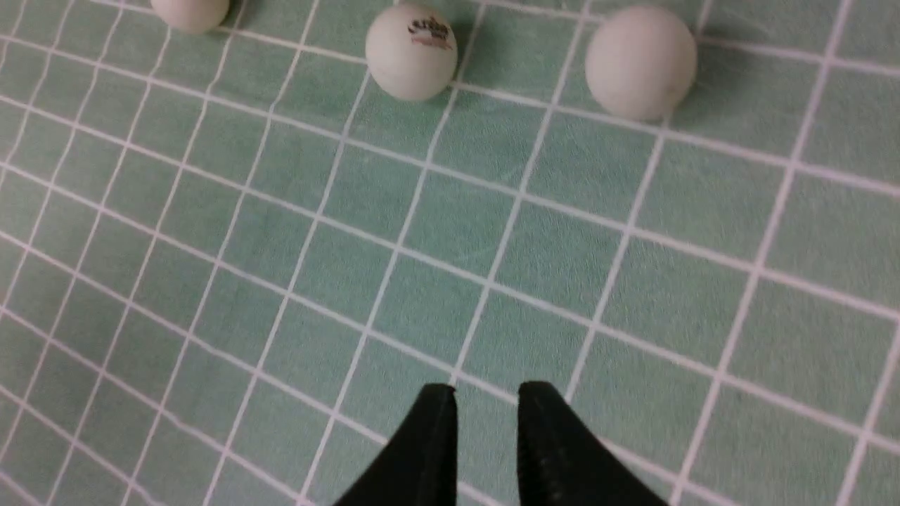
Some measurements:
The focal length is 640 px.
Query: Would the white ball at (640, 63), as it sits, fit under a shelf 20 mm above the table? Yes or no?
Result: No.
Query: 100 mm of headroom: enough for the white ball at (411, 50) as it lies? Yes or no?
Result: Yes.
